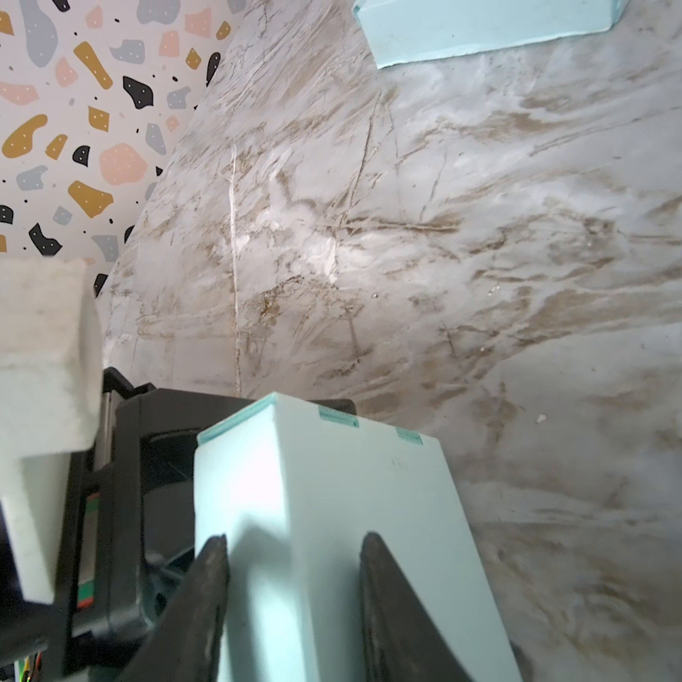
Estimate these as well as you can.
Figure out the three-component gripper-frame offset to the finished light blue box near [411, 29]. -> 0.079 meters right, 0.142 meters up and 0.243 meters forward in the gripper frame.
